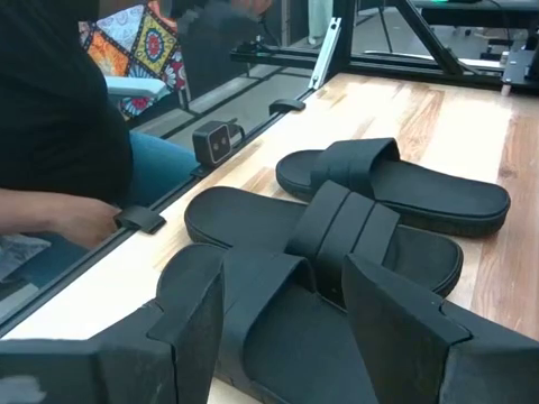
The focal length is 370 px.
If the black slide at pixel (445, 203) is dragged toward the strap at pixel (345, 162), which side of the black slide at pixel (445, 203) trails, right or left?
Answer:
right
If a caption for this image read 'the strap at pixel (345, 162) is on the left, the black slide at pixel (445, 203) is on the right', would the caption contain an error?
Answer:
no
